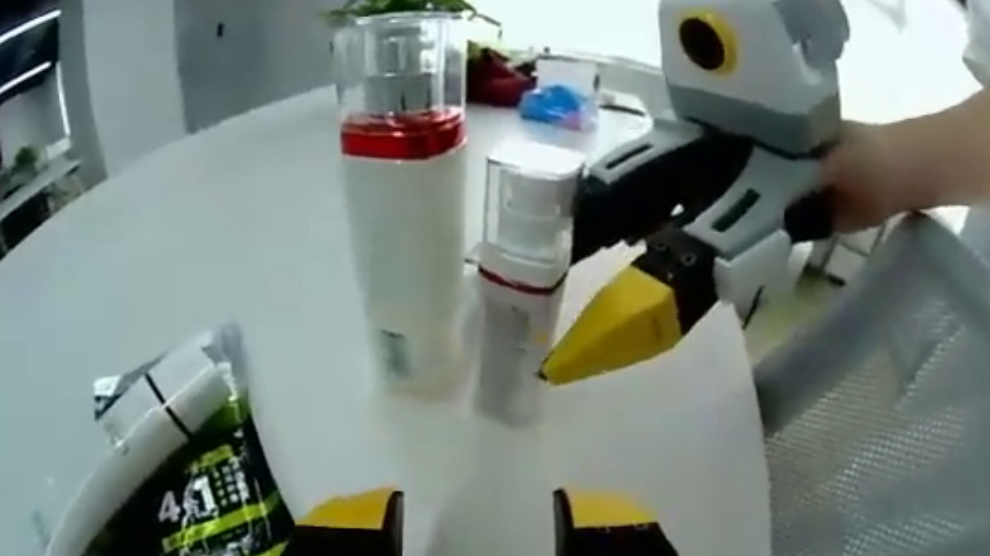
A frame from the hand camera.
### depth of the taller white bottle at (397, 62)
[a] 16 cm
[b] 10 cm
b

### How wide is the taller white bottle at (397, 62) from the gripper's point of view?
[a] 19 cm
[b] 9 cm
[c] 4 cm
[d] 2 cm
c

